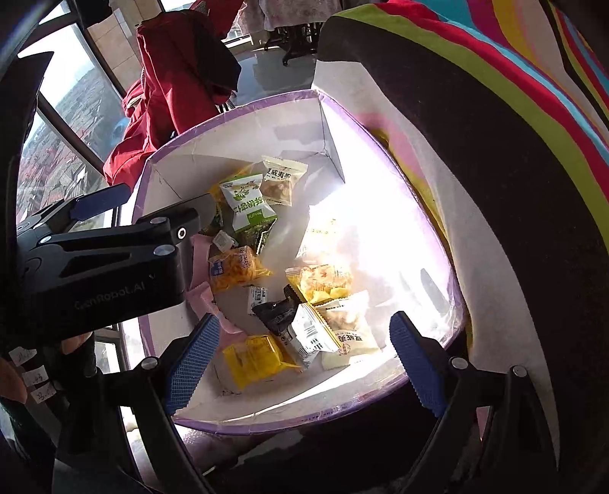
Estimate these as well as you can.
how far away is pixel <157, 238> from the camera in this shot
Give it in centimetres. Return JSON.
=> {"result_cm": 7.9}
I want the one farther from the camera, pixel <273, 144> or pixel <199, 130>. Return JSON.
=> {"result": "pixel <273, 144>"}
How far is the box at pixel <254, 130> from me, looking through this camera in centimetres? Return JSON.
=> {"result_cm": 27.8}
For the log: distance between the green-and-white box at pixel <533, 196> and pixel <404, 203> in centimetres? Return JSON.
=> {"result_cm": null}
